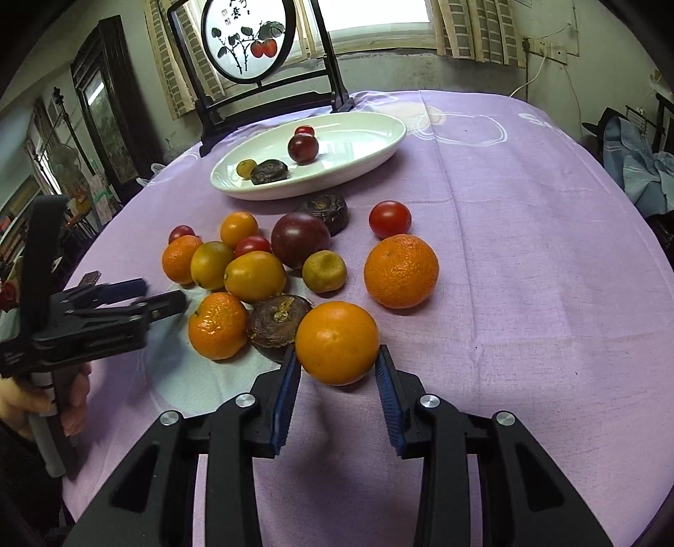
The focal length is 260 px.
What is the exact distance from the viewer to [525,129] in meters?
0.273

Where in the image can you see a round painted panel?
[249,38]

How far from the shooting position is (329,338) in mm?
101

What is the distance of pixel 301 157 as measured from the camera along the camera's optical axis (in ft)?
0.940

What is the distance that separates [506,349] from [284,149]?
384 mm

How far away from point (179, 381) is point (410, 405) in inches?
6.09

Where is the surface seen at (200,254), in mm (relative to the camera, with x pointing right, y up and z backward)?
(-107, 25, -180)

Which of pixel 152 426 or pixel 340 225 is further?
pixel 340 225

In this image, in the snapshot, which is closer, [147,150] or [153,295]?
[153,295]

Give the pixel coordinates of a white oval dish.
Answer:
[379,142]

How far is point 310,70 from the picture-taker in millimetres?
838

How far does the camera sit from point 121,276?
0.845ft

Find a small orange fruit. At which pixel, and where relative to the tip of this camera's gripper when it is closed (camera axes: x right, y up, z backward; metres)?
[337,342], offset (-0.002, 0.015, 0.029)

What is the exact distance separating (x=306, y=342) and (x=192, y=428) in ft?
0.187

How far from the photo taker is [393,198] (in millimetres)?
224

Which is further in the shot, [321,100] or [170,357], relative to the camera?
[321,100]

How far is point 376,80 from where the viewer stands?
0.828m

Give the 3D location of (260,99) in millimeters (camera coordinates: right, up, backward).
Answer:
(-381, 913, -984)

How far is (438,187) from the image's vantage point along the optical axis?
8.72 inches

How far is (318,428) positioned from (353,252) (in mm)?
124
